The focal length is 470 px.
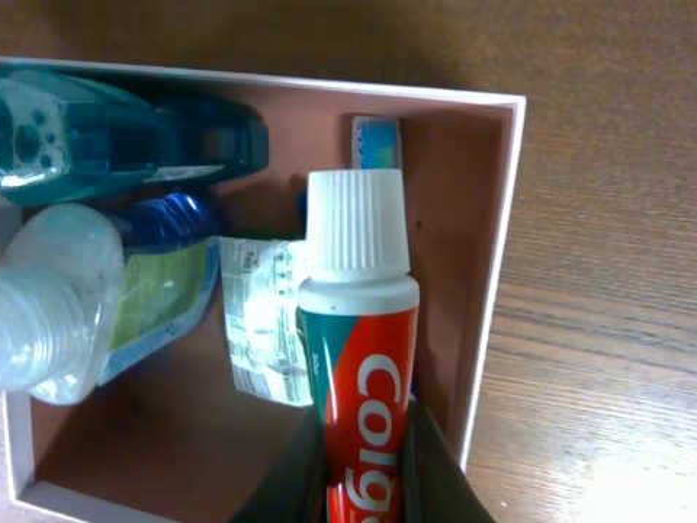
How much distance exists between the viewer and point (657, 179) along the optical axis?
0.703ft

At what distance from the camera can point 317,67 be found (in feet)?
0.777

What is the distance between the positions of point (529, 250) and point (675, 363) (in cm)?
8.9

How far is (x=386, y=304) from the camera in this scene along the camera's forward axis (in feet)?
0.244

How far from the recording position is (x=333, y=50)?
23.4 centimetres

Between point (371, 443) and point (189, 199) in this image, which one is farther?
point (189, 199)

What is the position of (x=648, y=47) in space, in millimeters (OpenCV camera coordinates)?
(132, -94, 206)

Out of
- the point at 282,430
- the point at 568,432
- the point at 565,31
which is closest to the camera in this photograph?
the point at 565,31

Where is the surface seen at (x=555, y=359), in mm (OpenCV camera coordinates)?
(105, 50, 239)

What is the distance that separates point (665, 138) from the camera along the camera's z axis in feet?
0.691

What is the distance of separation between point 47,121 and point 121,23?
170 millimetres

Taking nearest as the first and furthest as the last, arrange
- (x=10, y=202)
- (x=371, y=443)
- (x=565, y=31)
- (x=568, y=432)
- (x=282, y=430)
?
(x=371, y=443), (x=10, y=202), (x=565, y=31), (x=568, y=432), (x=282, y=430)

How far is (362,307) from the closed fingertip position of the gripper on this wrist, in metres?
0.035

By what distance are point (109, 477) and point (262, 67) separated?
0.724 ft

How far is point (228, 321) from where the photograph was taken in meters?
0.243

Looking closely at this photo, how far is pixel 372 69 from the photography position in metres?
0.232

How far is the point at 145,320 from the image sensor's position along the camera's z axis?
7.75 inches

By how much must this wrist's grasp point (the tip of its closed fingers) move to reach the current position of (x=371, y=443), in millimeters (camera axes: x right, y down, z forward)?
(4, -5, -18)

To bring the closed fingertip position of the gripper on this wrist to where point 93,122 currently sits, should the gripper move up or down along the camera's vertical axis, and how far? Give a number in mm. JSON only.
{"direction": "up", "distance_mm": 72}

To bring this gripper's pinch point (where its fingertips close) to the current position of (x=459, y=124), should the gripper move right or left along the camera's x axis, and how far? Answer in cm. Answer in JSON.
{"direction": "right", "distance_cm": 5.4}

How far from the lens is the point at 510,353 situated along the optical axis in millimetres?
243

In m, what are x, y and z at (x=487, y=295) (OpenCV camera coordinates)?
(0.045, 0.011, 0.154)

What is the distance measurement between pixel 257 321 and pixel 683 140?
213 mm

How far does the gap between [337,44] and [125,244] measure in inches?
5.53

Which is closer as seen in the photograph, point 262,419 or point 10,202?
point 10,202

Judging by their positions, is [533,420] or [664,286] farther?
[533,420]

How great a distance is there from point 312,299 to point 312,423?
23 millimetres
